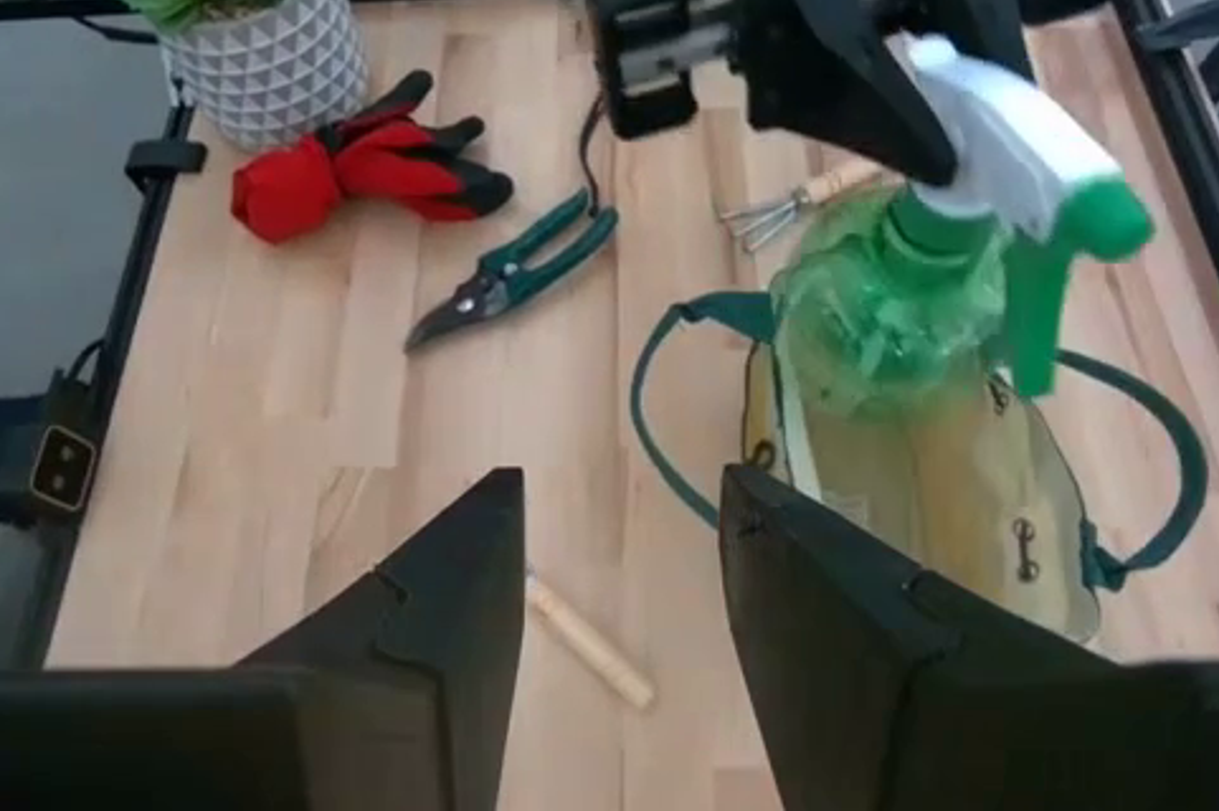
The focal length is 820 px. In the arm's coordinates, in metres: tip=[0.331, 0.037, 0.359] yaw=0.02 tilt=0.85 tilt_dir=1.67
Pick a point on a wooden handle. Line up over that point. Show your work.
Wooden handle: pixel (584, 637)
Where the gripper would land: (631, 720)
Error right in the picture ≈ -0.023 m
Error up in the picture ≈ 0.039 m
Picture right, in the arm's axes = (cos(yaw), sin(yaw)) = (cos(0.02), sin(0.02)) = (1.000, 0.020)
Picture up, in the arm's axes = (-sin(yaw), cos(yaw)) = (-0.020, 1.000)
Move = error right × picture right + error up × picture up = -0.023 × (1.000, 0.020) + 0.039 × (-0.020, 1.000) = (-0.024, 0.039) m
New position = tip + move = (0.331, 0.037) + (-0.024, 0.039) = (0.307, 0.076) m
Distance to move = √((-0.024)² + 0.039²) = 0.046 m
Already lined up (within 0.02 m)? 0.046 ≥ 0.02, so no
